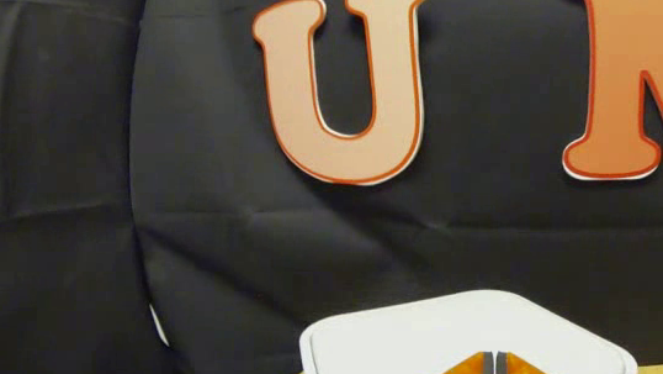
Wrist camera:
how far past the spot at (x=563, y=303) is the spot at (x=227, y=173), depth-wise
Answer in m.
=> 0.203
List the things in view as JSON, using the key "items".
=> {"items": ["black backdrop", "letter U cutout", "partly visible letter cutout", "white tray or bin", "orange and grey gripper fingers"]}
Estimate how far from the lens the white bin at (x=462, y=346) is. Answer in m.
=> 0.263
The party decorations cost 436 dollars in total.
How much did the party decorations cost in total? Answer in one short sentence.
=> The party decorations cost 436 dollars.
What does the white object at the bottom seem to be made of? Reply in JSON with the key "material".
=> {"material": "plastic"}
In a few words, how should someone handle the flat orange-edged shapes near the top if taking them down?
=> Peel off gently, without bending
